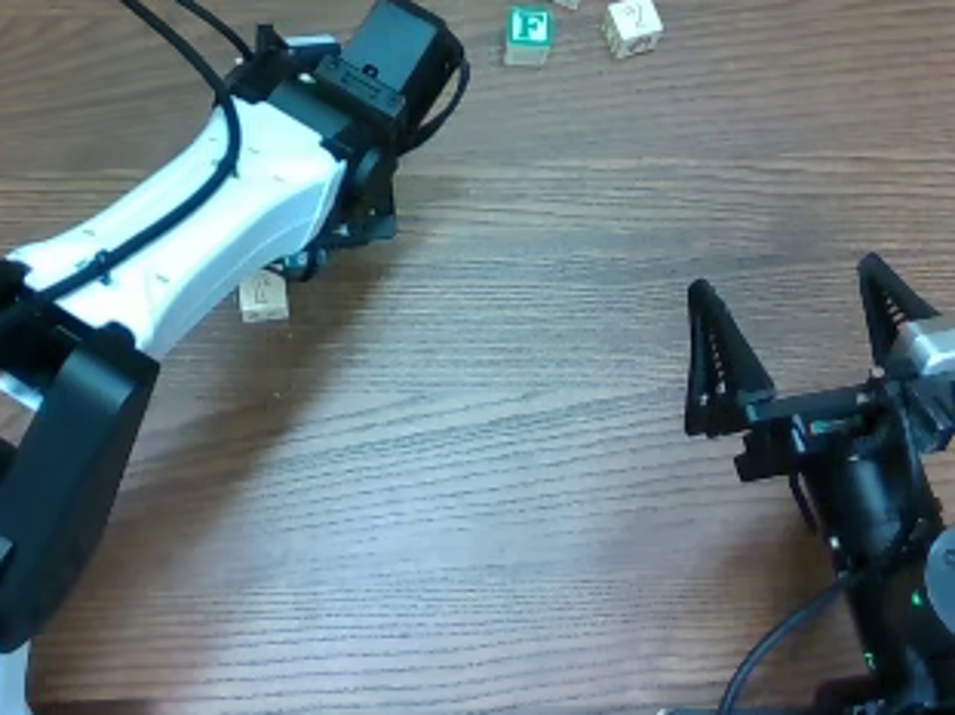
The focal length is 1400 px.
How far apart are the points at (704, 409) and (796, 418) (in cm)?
5.6
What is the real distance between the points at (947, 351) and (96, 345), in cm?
45.5
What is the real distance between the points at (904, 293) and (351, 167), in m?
0.313
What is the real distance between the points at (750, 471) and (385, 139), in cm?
25.5
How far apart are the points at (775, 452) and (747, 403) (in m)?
0.031
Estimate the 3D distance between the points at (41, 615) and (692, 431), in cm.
36.5
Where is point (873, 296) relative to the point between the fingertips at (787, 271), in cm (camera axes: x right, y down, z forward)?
4.9, 1.4, 0.8
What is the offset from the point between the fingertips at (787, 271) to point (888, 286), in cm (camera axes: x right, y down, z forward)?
5.2, 0.8, -0.7
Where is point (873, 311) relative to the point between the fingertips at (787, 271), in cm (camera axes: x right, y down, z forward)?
5.0, 2.2, 1.0
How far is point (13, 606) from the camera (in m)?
0.474
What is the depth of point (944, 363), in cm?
71.4
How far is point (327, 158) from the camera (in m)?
0.615
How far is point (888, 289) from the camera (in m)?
0.745
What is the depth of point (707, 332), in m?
0.737
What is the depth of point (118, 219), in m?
0.538
